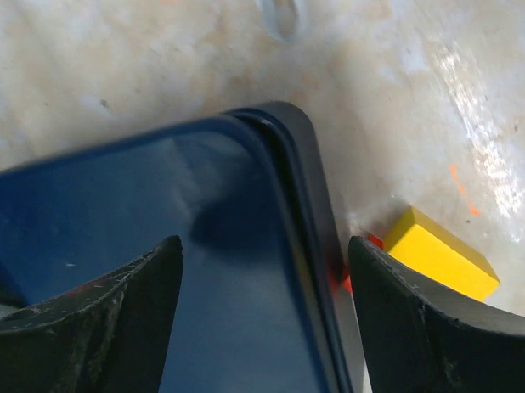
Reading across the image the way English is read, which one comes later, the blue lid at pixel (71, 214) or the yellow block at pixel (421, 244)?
The yellow block
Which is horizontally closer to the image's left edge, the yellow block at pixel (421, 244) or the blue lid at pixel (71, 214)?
The blue lid
